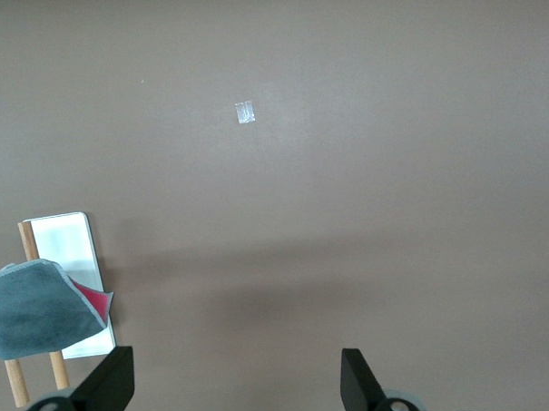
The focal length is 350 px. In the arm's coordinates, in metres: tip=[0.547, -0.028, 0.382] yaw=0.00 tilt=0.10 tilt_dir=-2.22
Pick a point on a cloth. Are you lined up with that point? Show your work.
Cloth: pixel (24, 308)
Where the gripper would land: (269, 219)
Gap right in the image ≈ -0.314 m
Gap up in the image ≈ -0.091 m
Image right, in the arm's axes = (cos(yaw), sin(yaw)) = (cos(0.00), sin(0.00)) = (1.000, 0.000)
Image up, in the arm's axes = (-sin(yaw), cos(yaw)) = (0.000, 1.000)
Move = gap right × image right + gap up × image up = -0.314 × (1.000, 0.000) + (-0.091) × (0.000, 1.000) = (-0.314, -0.091) m
Target = tip + move = (0.547, -0.028) + (-0.314, -0.091) = (0.233, -0.119) m
Distance to move = √((-0.314)² + (-0.091)²) = 0.327 m
Lined up (within 0.02 m)? 0.327 ≥ 0.02, so no
